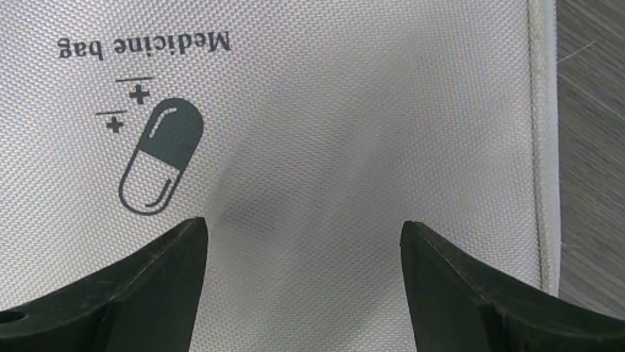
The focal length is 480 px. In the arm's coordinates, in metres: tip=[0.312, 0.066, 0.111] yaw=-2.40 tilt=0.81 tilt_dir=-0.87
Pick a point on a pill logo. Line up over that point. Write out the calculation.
Pill logo: at (170, 137)
Going straight down, the gripper lands at: (301, 222)
Gap right in the picture: about -0.042 m
Gap up in the picture: about 0.029 m
Picture right, in the arm's axes = (cos(yaw), sin(yaw)) = (cos(-2.40), sin(-2.40)) = (-0.737, -0.675)
Picture up, in the arm's axes = (-sin(yaw), cos(yaw)) = (0.675, -0.737)
Move = gap right * picture right + gap up * picture up = -0.042 * (-0.737, -0.675) + 0.029 * (0.675, -0.737) = (0.051, 0.007) m
Target = tip + move = (0.312, 0.066) + (0.051, 0.007) = (0.363, 0.073) m
Distance to move = sqrt(0.051^2 + 0.007^2) = 0.051 m
Already lined up (within 0.02 m)? 0.051 >= 0.02, so no
